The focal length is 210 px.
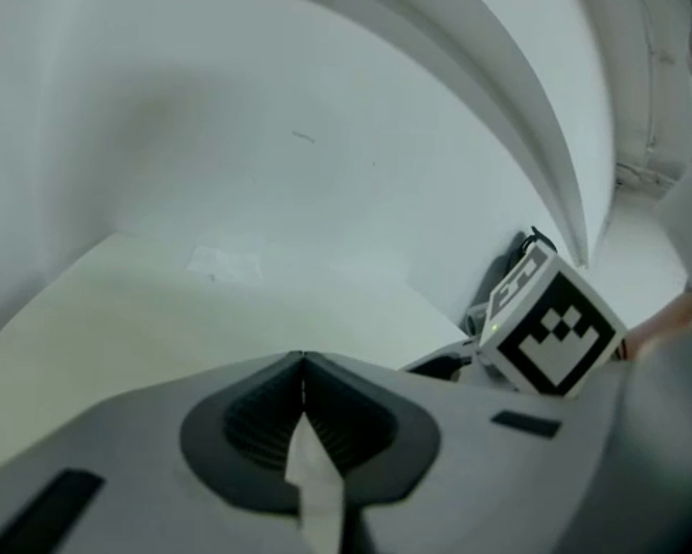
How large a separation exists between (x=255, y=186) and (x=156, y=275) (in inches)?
9.53

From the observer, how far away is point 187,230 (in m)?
0.34

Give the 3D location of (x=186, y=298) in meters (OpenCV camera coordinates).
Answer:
(-0.227, 0.037, 0.256)

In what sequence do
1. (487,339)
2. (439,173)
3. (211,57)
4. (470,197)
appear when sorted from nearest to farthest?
(487,339), (211,57), (439,173), (470,197)

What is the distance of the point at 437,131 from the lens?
0.47m

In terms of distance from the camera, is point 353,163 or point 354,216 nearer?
point 353,163

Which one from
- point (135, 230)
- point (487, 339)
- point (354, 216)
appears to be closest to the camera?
point (487, 339)

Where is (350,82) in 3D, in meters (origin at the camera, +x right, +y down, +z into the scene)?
(0.025, -0.390, 0.333)

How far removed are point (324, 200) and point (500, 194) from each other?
71.9 centimetres

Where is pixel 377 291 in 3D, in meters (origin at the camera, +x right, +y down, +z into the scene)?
(0.078, 0.036, 0.541)

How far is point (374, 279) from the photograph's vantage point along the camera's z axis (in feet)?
1.97

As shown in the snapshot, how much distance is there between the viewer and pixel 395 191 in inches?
19.96

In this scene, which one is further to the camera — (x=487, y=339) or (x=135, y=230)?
(x=135, y=230)

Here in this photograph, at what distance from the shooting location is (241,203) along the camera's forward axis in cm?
36.5

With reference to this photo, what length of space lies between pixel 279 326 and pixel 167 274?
0.20m

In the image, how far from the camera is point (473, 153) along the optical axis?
1.855 feet

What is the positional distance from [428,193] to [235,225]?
50.1 cm

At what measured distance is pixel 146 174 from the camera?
255mm

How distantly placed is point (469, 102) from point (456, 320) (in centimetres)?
89.2

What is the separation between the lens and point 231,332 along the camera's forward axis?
25.2 centimetres

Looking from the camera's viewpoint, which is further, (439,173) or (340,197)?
(439,173)

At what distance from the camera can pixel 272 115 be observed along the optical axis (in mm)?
308

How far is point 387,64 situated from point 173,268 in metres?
0.61
